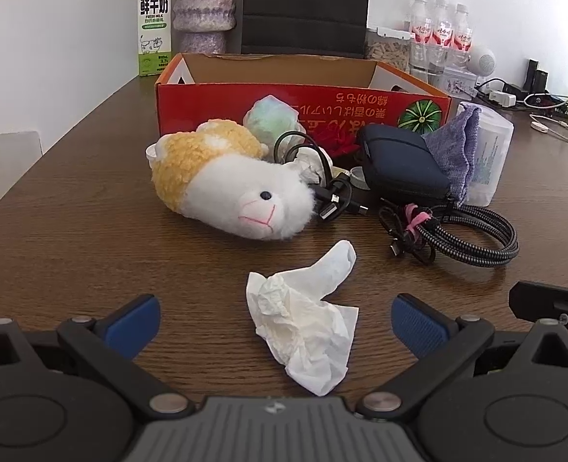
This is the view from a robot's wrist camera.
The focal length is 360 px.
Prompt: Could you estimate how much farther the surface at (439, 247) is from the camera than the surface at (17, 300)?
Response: 2 inches

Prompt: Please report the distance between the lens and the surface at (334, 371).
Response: 6 inches

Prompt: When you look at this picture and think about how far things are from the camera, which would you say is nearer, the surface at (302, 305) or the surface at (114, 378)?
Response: The surface at (114, 378)

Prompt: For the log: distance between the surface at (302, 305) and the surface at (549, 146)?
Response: 24 inches

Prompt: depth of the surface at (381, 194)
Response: 11 inches

